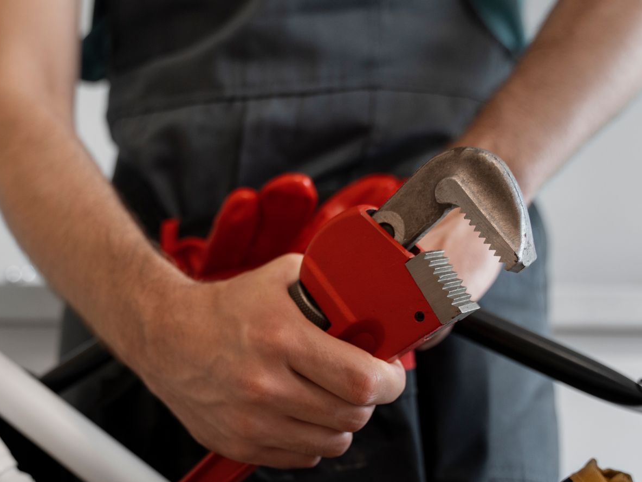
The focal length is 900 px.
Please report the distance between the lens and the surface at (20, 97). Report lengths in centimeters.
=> 70.2 cm
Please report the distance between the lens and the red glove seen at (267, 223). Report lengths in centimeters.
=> 55.6 cm
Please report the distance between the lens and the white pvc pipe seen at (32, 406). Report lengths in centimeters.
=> 57.5 cm
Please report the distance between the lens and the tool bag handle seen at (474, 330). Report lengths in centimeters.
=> 53.5 cm
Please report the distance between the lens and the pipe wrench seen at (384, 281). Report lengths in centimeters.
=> 41.6 cm
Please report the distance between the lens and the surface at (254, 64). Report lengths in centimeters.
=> 73.4 cm
